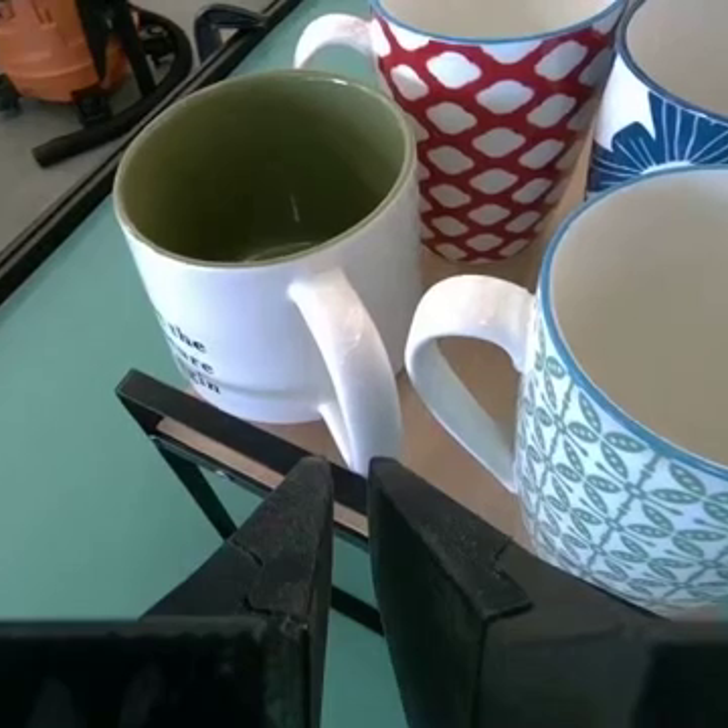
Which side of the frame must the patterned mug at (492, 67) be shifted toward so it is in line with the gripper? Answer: Left
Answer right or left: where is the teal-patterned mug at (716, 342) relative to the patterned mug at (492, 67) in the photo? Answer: Right
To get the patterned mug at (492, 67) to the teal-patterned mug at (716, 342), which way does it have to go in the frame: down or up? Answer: Down
